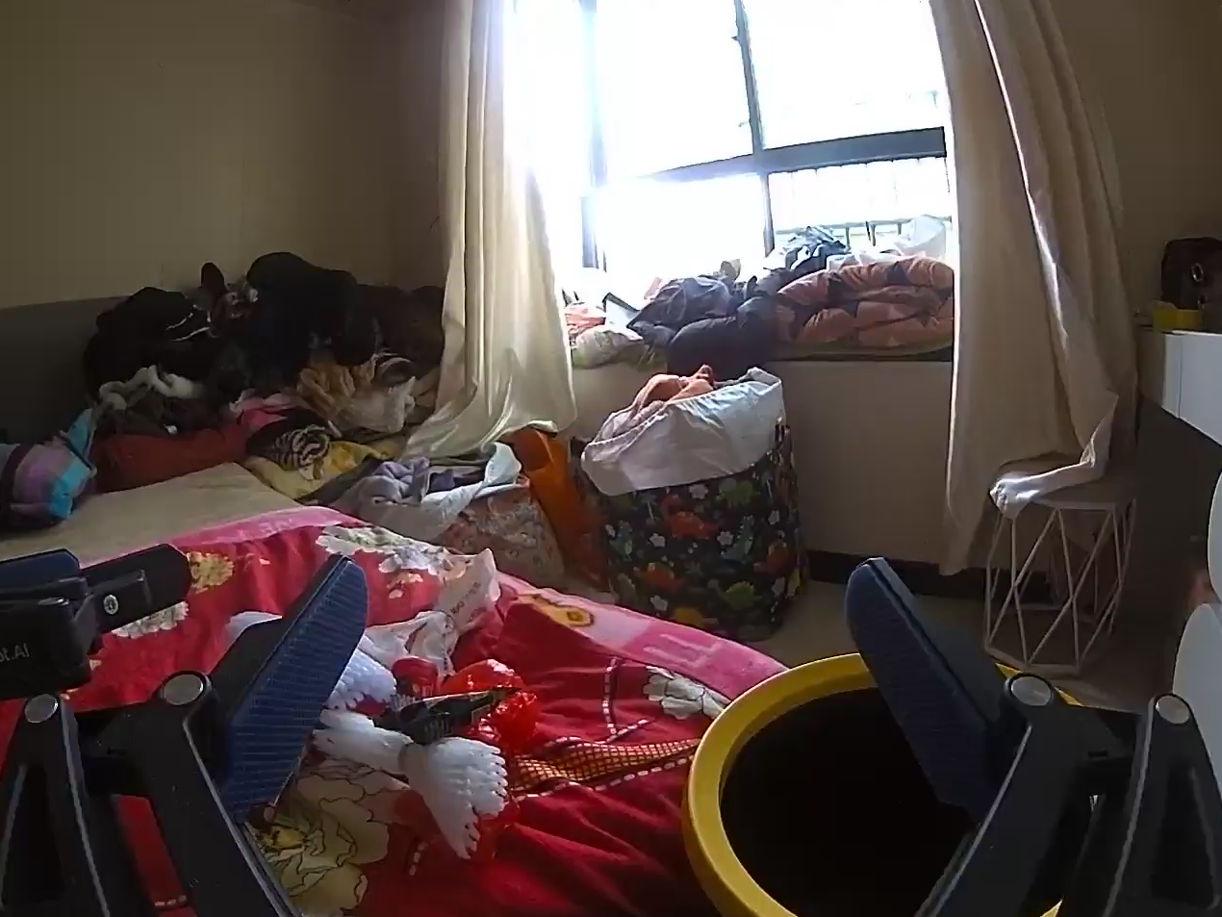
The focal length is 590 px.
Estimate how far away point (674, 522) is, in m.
1.316
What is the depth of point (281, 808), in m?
0.245
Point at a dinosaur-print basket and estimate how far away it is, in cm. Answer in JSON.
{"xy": [711, 554], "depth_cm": 129.8}
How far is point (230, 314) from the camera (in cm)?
165.8
